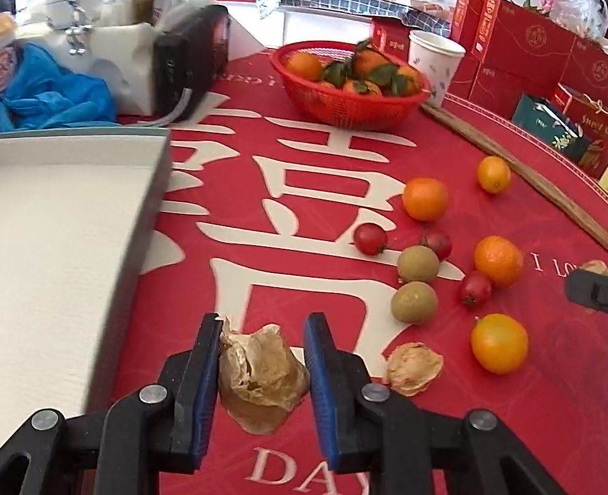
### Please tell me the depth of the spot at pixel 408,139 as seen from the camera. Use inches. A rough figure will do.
14 in

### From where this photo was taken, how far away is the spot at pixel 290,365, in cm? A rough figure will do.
10 cm

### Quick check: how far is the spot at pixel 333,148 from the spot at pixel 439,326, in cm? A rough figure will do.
19 cm

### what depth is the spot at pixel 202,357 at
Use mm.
91 mm

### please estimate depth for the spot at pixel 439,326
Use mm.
212 mm

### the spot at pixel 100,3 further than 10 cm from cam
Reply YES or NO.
YES

